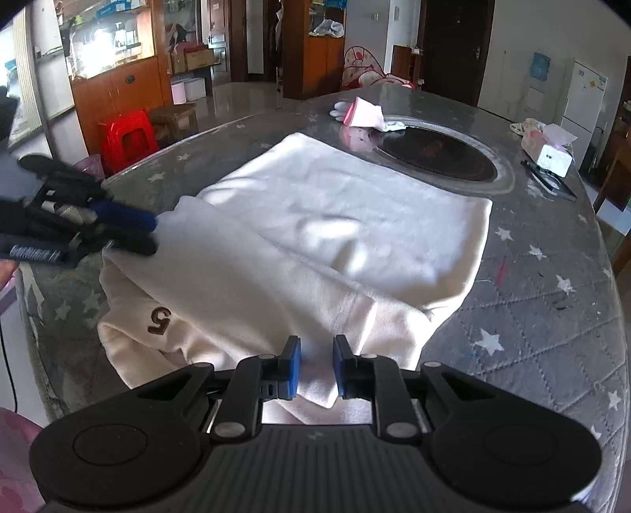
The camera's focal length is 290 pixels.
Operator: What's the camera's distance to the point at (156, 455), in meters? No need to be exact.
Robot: Depth: 0.04 m.
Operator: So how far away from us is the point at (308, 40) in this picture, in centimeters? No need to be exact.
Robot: Looks like 255 cm.
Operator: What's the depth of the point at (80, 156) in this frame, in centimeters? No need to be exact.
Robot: Around 130 cm.
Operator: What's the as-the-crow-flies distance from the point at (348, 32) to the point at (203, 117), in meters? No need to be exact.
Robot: roughly 2.17 m
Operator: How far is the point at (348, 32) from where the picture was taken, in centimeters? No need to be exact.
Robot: It's roughly 280 cm from the lens.
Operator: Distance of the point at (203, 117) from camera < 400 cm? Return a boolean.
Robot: True
